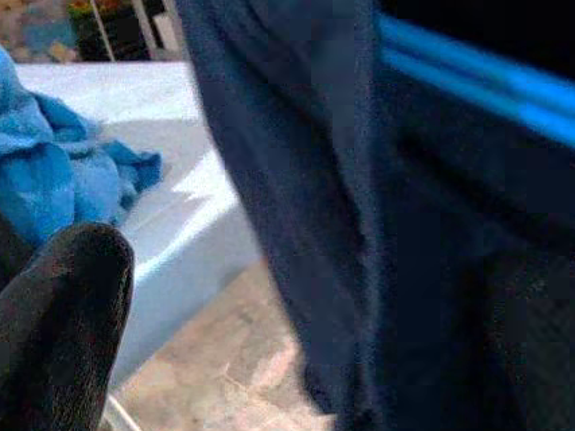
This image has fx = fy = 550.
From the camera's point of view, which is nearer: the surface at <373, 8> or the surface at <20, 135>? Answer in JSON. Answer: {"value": "surface at <373, 8>"}
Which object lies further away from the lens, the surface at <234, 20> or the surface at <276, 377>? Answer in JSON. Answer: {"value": "surface at <276, 377>"}
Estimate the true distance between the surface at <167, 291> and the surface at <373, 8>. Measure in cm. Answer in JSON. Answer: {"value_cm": 19.5}
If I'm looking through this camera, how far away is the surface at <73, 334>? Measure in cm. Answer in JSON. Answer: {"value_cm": 7.0}
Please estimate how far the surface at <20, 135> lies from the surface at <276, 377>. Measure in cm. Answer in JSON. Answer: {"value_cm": 95.0}
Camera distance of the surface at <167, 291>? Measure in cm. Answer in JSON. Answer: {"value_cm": 25.1}
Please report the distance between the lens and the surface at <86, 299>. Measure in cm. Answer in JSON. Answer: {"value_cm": 7.4}
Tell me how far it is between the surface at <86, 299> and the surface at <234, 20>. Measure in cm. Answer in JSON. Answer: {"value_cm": 6.7}
